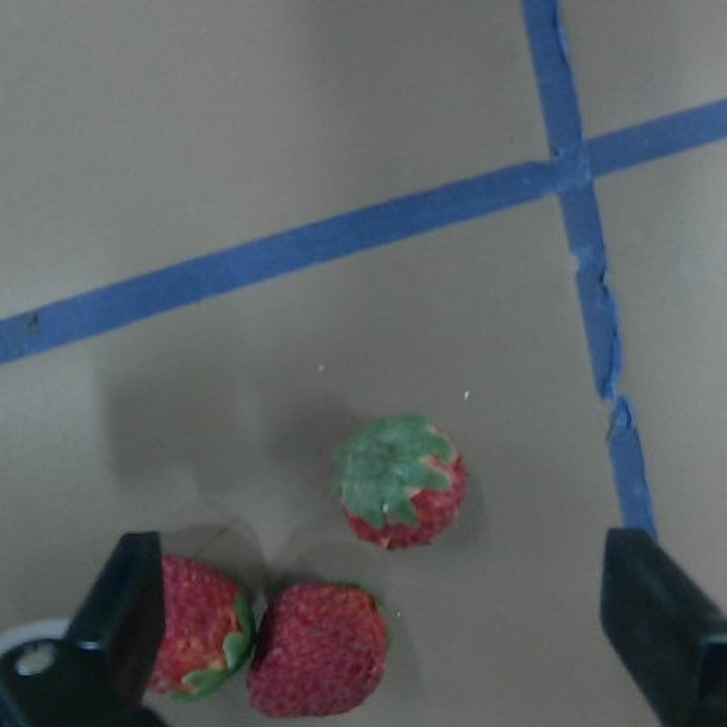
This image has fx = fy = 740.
width of the strawberry located at (x=324, y=635) in scene ... 3 cm
the strawberry located at (x=324, y=635) depth (from camera) ... 17 cm
